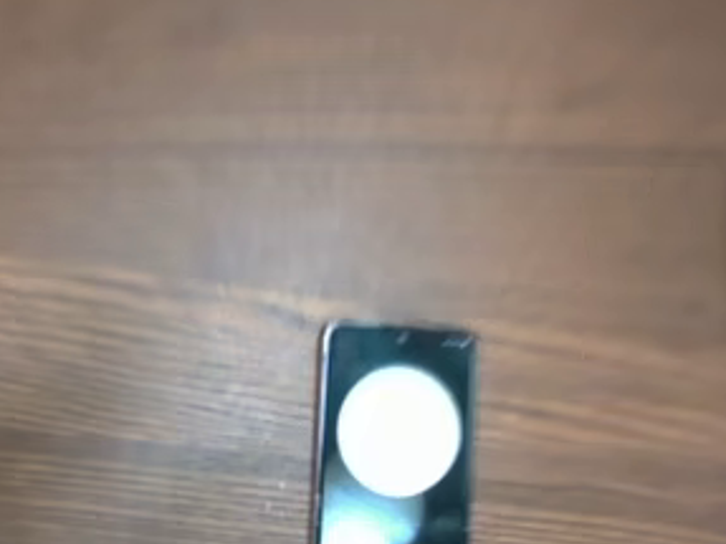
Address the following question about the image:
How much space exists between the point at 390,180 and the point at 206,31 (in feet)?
0.36

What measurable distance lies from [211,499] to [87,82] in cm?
19.1

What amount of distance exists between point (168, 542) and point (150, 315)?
3.83 inches

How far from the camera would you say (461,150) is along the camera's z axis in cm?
40.3

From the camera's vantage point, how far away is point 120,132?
1.176ft

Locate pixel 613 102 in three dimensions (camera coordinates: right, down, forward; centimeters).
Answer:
(12.2, -8.3, 43.1)

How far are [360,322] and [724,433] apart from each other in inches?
7.47

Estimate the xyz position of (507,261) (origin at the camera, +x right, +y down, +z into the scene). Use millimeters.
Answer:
(66, -4, 400)

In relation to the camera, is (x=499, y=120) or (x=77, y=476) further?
(x=499, y=120)

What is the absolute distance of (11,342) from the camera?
0.33 metres

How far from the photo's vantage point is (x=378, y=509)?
356mm

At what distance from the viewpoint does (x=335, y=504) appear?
1.155 feet

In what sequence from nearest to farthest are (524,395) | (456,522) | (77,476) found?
(77,476) < (456,522) < (524,395)

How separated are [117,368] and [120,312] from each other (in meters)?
0.02

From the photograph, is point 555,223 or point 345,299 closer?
point 345,299

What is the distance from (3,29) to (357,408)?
0.750 feet

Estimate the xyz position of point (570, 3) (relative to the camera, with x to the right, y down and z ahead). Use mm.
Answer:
(101, -133, 434)

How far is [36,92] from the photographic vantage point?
35.1cm

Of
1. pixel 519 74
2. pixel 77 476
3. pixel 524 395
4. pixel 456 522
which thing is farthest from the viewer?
pixel 519 74

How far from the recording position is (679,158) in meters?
0.44

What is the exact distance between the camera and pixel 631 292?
415mm

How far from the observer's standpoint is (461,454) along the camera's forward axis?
14.60 inches

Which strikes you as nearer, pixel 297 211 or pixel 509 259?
pixel 297 211
